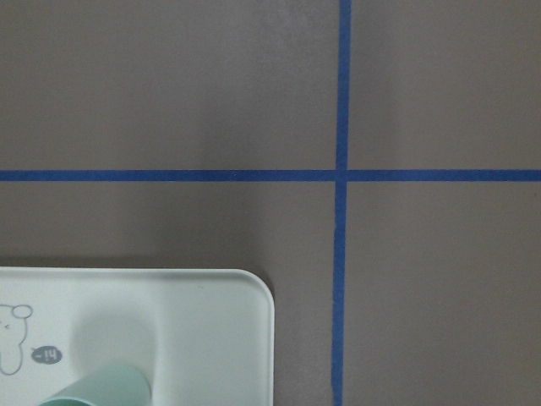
<question>Please give distance of the surface at column 82, row 63 from the surface at column 234, row 140. Measure in cm. No need to be exact. Use a full sentence.</question>
<answer>A string stretched from the surface at column 82, row 63 to the surface at column 234, row 140 would measure 16 cm.</answer>
<question>Can you tell how far the surface at column 82, row 63 is from the camera, in cm? No need to be exact. Use a full sentence.</question>
<answer>In this image, the depth of the surface at column 82, row 63 is roughly 35 cm.</answer>
<question>What's the range from the camera to the surface at column 334, row 140, in cm? No need to be exact. Use a full sentence.</question>
<answer>The photo places the surface at column 334, row 140 at a depth of 34 cm.</answer>
<question>From where this photo was taken, how far away is the surface at column 234, row 140, in cm? No need to be exact. Use a full sentence.</question>
<answer>The estimated depth of the surface at column 234, row 140 from the camera is 35 cm.</answer>
<question>Let me know the depth of the surface at column 477, row 54. Measure in cm. No need to be exact. Use a full sentence.</question>
<answer>The surface at column 477, row 54 sits 33 cm from the camera.</answer>
<question>Report the depth value at the surface at column 243, row 93. Measure in cm. No need to be exact. Use a full sentence.</question>
<answer>From the viewpoint of this photo, the surface at column 243, row 93 is 34 cm away.</answer>
<question>How far into the scene is the surface at column 412, row 59, counting from the camera, in cm? No need to be exact. Use a full sentence.</question>
<answer>The distance from the camera to the surface at column 412, row 59 is 34 cm.</answer>
<question>What's the camera depth reading for the surface at column 111, row 299, in cm? No need to be exact. Use a full sentence.</question>
<answer>From the viewpoint of this photo, the surface at column 111, row 299 is 35 cm away.</answer>
